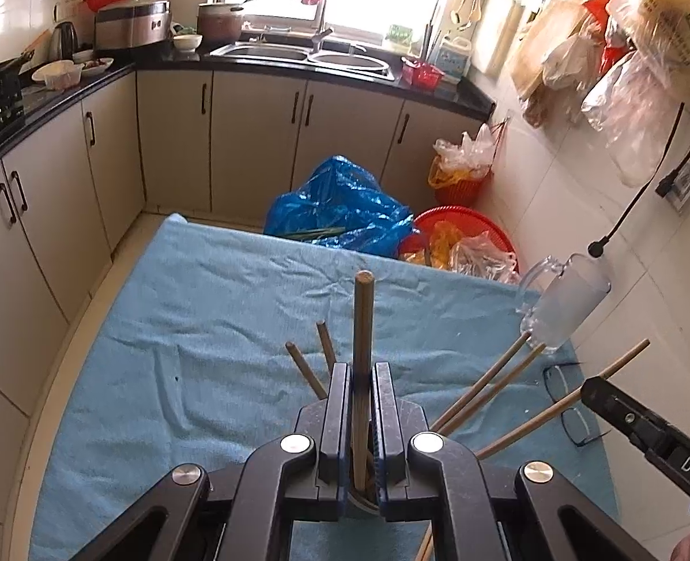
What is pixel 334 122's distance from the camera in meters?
1.265

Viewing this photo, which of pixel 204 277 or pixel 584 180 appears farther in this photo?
pixel 584 180

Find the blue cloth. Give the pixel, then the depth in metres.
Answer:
(192, 335), 0.397 metres

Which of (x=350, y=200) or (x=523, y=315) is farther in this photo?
(x=350, y=200)

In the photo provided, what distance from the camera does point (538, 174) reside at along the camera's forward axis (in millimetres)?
871

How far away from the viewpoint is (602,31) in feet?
1.459

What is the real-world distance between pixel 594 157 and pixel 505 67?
0.682m

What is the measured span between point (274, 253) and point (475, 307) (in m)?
0.322

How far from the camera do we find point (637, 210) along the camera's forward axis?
0.504 meters

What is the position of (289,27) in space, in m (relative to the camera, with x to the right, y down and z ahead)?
(-0.302, -1.302, 1.480)

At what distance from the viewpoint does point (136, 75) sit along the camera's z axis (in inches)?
42.23

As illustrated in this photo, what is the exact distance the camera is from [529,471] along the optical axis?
0.063m

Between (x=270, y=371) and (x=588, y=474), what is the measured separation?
452mm

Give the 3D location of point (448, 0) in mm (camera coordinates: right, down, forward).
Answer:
(468, -1320, 1231)

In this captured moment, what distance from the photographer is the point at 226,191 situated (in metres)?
1.499

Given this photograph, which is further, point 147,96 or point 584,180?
point 147,96

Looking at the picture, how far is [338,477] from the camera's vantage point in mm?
72

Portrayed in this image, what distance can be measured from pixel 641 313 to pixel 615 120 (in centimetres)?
35.8
